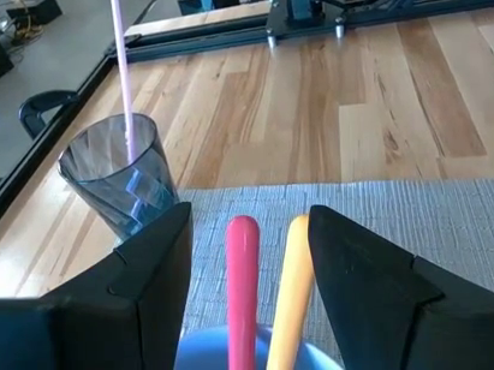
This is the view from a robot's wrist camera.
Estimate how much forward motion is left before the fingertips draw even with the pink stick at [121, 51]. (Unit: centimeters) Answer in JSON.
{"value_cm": 27.8}
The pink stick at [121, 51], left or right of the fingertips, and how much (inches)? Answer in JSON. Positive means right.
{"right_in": -4.1}
